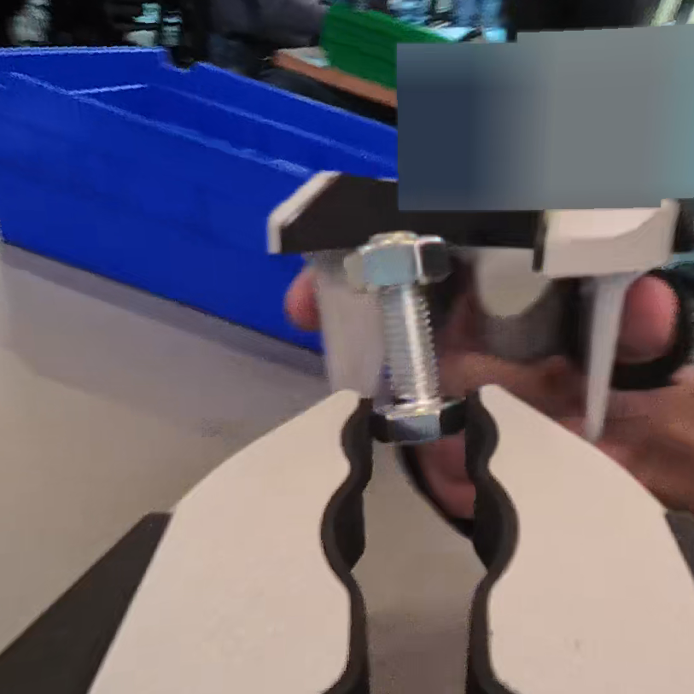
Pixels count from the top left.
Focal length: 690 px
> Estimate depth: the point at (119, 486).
290 millimetres.
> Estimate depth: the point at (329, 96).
1878 millimetres.
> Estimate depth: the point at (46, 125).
415 millimetres.
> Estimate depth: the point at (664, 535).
83 millimetres.
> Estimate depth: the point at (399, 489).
328 millimetres.
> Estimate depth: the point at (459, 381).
217 millimetres.
